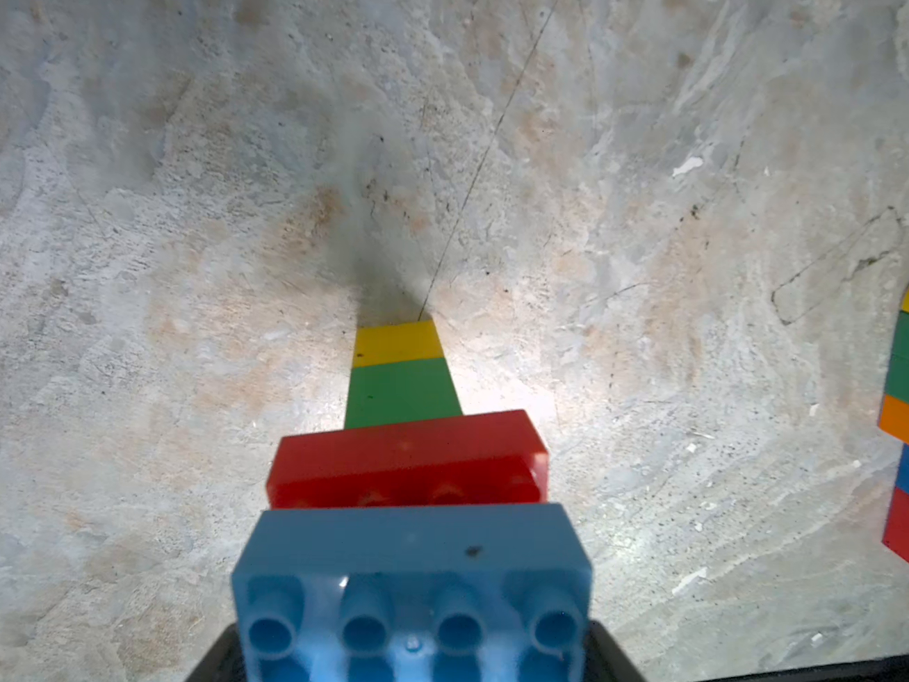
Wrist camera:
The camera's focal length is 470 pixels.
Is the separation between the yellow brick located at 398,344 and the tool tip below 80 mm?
no
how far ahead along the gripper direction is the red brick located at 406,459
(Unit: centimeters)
2.6 cm
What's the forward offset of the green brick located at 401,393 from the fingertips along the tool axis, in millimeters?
64 mm
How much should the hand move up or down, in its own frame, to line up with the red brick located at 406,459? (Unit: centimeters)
up by 2.3 cm
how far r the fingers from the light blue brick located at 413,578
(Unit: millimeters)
23 mm
